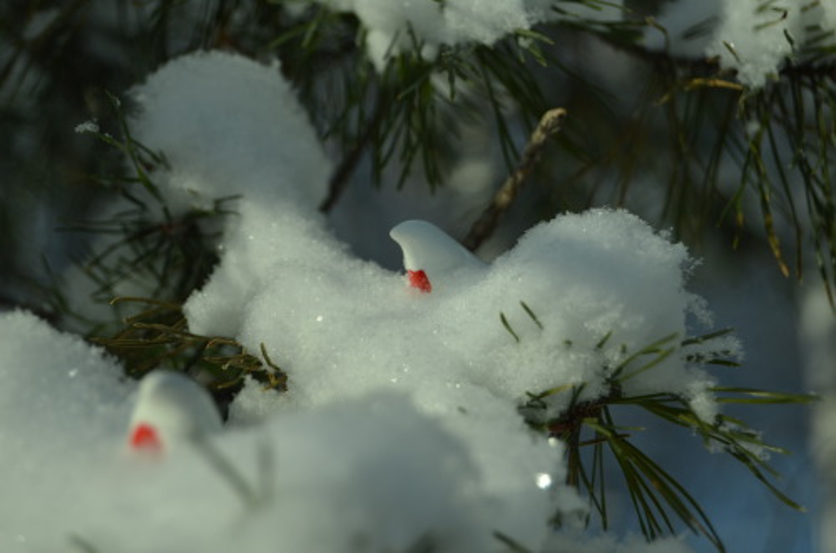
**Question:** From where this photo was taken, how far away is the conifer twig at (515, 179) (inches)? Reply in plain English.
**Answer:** I'd estimate 15.5 in.

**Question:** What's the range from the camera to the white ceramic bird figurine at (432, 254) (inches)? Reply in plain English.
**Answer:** Close to 13.2 in.

